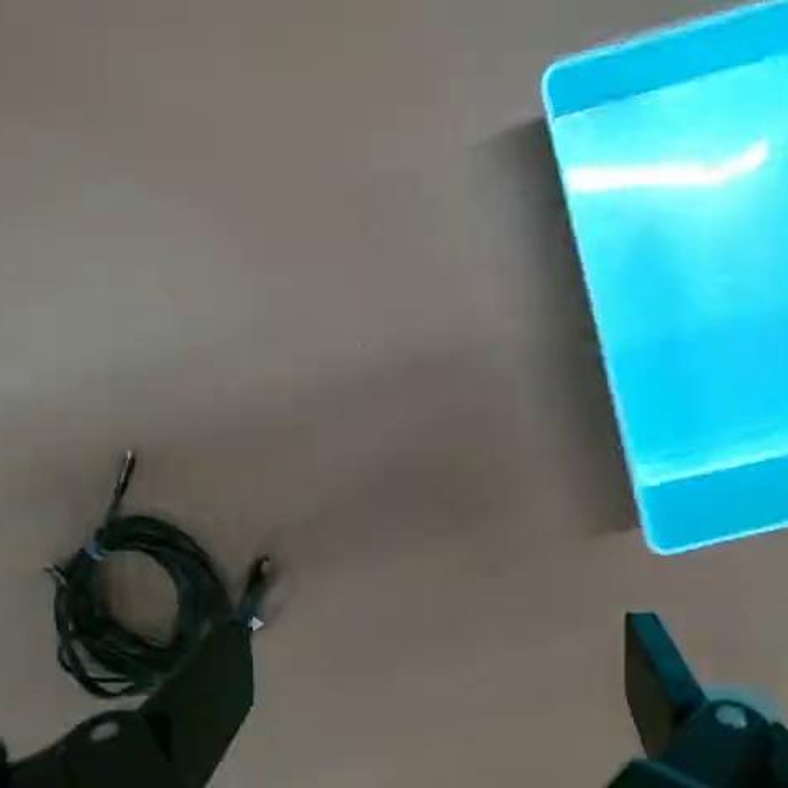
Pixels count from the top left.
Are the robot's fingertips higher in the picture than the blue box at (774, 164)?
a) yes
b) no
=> b
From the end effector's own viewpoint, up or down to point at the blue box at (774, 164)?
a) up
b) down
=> a
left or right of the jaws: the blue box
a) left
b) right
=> b
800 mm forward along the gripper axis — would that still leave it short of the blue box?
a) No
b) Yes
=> a
